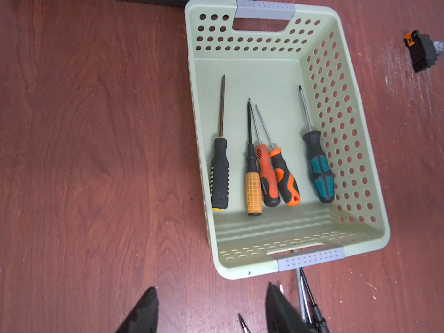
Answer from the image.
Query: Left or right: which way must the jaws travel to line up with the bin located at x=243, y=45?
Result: right
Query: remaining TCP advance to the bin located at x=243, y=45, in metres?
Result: 0.298
